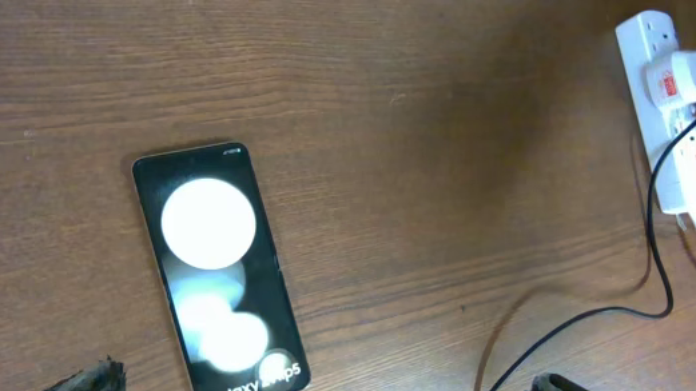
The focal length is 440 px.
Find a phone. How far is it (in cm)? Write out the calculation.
Location: (195, 184)
Endpoints: (167, 294), (278, 264)
Span in pixels = √((278 − 167)² + (294 − 264)²) = 115 px
Real span ≈ 6.9 cm
Depth = focal length × real span / span in pixels = 440 × 6.9 / 115 = 26.4 cm
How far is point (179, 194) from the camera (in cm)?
26.5
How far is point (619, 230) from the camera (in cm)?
42.0
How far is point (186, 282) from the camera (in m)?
0.260
